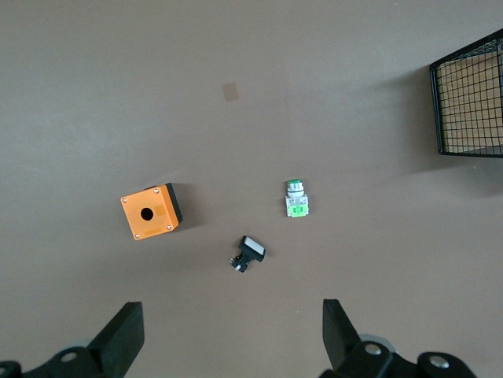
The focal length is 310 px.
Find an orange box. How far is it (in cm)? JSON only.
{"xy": [151, 209], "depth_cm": 50.1}
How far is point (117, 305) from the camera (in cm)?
60.1
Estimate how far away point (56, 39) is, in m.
0.52
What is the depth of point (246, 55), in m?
0.52
